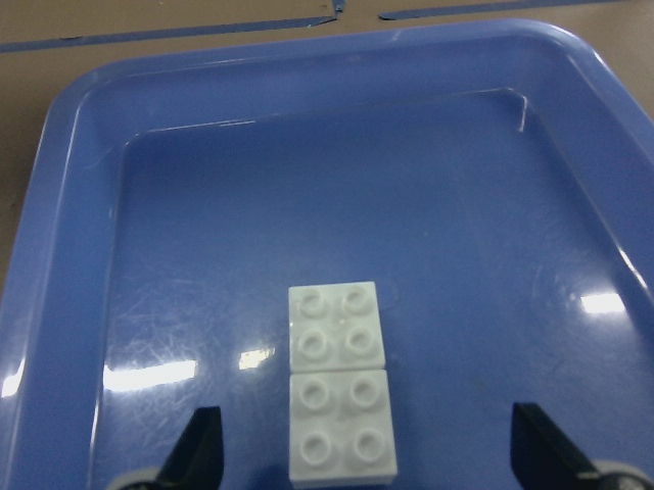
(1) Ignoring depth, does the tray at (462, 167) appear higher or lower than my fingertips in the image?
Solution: Higher
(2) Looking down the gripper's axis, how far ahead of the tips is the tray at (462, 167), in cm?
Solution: 8 cm
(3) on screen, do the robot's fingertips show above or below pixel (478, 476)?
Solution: Above
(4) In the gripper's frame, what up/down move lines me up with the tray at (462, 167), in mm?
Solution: Up by 90 mm
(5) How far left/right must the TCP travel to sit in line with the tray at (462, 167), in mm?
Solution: Right by 53 mm
